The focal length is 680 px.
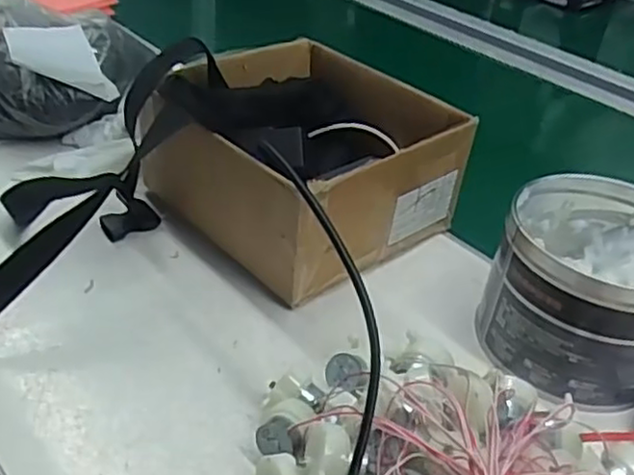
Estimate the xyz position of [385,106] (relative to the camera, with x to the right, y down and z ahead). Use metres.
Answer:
(0.058, -0.112, 0.579)

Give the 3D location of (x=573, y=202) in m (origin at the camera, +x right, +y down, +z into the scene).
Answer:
(0.188, -0.026, 0.498)

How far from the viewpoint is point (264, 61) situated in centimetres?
60.5

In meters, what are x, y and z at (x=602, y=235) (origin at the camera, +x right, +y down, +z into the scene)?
(0.211, -0.002, 0.503)

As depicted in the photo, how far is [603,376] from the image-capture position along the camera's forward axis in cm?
43.9

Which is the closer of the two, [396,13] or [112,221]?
[112,221]

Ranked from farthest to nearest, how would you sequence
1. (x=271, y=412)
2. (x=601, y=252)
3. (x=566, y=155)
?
(x=566, y=155), (x=601, y=252), (x=271, y=412)

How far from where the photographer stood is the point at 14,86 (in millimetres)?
608

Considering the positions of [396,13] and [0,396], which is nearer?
[0,396]

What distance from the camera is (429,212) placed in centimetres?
55.0

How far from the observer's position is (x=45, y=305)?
18.47 inches

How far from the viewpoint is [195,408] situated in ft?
1.357

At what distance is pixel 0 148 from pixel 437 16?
68.0 cm

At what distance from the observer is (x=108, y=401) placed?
412 millimetres

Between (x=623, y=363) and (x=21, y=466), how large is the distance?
37.1cm

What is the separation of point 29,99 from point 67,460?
14.21 inches

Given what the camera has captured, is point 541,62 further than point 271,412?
Yes

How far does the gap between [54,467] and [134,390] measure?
6.7 centimetres

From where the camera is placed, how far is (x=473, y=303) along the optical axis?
511mm

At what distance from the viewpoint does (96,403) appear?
409 millimetres

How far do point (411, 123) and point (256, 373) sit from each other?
256mm

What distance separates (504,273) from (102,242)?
0.305 m

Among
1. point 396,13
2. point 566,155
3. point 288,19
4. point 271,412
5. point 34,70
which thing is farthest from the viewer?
point 288,19
